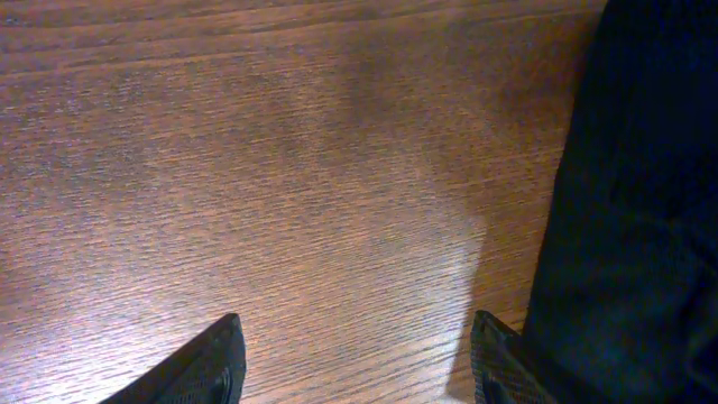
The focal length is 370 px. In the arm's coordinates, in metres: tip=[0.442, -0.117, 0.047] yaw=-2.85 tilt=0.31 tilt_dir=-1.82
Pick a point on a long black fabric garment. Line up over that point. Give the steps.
Long black fabric garment: at (622, 320)
Going straight down, the gripper lands at: (335, 260)
Offset right in the picture ≈ 0.135 m
Offset up in the picture ≈ -0.035 m
Picture right, in the arm's axes = (cos(yaw), sin(yaw)) = (cos(-2.85), sin(-2.85)) = (-0.958, -0.287)
Picture up, in the arm's axes = (-sin(yaw), cos(yaw)) = (0.287, -0.958)
Move = offset right · picture right + offset up · picture up = 0.135 · (-0.958, -0.287) + (-0.035) · (0.287, -0.958) = (-0.139, -0.005) m
New position = tip + move = (0.442, -0.117) + (-0.139, -0.005) = (0.303, -0.122) m
Distance to move = √((-0.139)² + (-0.005)²) = 0.139 m
Lined up before the move (within 0.02 m)? 0.139 ≥ 0.02, so no
